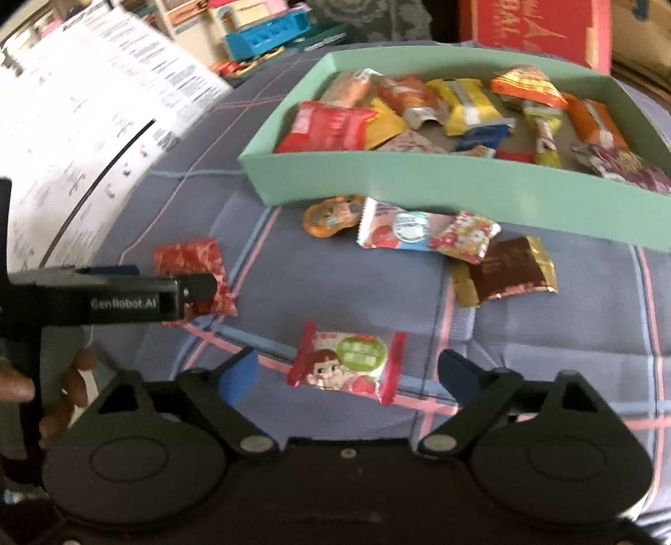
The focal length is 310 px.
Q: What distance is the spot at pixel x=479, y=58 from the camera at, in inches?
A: 11 in.
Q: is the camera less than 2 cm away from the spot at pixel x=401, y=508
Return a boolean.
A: False
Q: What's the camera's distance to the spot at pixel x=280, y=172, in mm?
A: 226 mm.
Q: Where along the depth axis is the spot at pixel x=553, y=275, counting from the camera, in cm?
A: 17 cm.
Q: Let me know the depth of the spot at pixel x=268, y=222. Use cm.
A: 26 cm.
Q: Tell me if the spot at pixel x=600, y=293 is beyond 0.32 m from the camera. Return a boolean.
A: False
